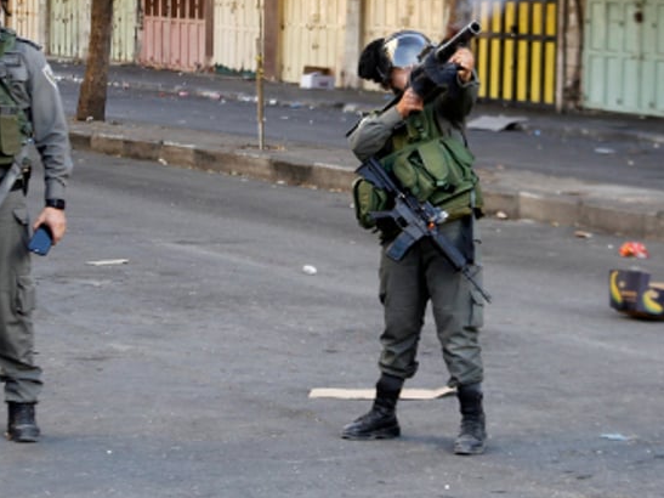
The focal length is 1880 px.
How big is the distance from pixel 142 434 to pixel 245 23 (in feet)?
103

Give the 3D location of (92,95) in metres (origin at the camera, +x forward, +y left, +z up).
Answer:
(24.00, 3.04, 1.95)

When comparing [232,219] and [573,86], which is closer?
[232,219]

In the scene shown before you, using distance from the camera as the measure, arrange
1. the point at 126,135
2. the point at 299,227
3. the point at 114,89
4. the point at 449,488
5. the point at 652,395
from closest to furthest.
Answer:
the point at 449,488 < the point at 652,395 < the point at 299,227 < the point at 126,135 < the point at 114,89

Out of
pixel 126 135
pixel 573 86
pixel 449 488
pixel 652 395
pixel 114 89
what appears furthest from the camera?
pixel 114 89

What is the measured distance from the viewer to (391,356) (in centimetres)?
728

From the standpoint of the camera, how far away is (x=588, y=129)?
25.4m

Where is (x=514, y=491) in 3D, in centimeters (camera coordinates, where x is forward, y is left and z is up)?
(652, -63, -84)

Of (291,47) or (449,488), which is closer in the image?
(449,488)

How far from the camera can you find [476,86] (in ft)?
23.5

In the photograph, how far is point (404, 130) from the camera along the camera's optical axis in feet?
23.5

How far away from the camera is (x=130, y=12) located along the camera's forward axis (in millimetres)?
42619

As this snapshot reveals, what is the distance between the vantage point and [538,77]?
97.5 ft

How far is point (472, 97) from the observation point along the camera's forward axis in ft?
23.1

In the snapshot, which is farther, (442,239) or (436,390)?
(436,390)

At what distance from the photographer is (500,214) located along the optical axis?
628 inches

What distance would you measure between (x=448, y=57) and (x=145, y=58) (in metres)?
35.7

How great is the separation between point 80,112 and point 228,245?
35.8ft

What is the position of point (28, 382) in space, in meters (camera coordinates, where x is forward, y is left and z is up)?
(7.22, 1.15, -0.50)

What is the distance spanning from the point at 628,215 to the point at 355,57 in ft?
63.8

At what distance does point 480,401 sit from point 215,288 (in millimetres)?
4606

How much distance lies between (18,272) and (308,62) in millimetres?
29250

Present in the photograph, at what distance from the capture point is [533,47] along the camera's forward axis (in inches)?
1174
